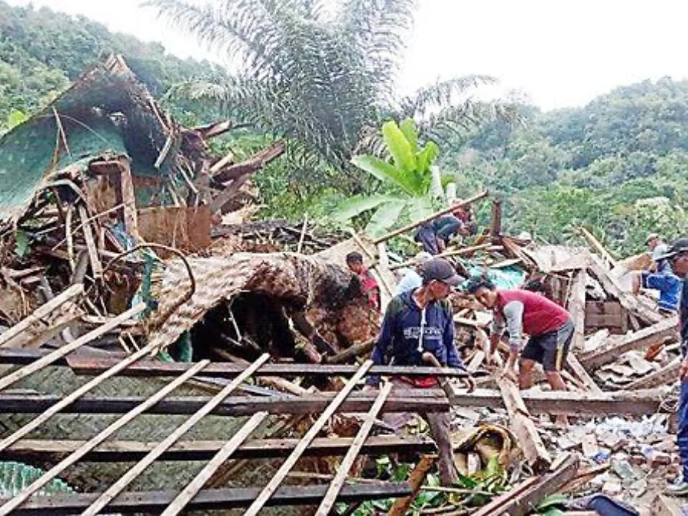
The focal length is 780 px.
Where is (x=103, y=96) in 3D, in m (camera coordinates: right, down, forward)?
(-2.08, -1.40, 6.84)

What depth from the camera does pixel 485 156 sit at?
30337mm

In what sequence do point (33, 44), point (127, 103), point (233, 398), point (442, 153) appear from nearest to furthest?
point (233, 398) < point (127, 103) < point (442, 153) < point (33, 44)

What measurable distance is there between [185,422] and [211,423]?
13.0 inches

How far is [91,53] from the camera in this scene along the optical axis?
1067 inches

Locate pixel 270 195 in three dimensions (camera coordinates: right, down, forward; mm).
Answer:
(-1354, -1152, 14440)

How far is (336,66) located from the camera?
1555cm

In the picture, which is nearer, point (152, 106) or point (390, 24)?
point (152, 106)

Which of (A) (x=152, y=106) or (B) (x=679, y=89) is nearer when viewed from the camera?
(A) (x=152, y=106)

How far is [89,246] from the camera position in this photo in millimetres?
5396

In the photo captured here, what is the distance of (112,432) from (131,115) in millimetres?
5105

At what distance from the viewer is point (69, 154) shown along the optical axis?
638cm

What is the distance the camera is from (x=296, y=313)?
5701 millimetres

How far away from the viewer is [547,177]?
28.6m

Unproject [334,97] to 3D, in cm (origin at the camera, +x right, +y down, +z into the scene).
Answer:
(-19, -317, 1549)

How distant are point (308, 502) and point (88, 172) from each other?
14.8 ft

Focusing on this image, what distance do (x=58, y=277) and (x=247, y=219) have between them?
192 inches

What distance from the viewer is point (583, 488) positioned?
16.0 ft

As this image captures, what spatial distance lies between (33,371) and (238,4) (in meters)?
13.9

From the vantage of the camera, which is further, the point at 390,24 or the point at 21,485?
the point at 390,24

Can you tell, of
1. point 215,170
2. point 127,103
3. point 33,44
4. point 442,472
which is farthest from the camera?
point 33,44

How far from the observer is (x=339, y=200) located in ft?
45.6

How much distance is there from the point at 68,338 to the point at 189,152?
451cm
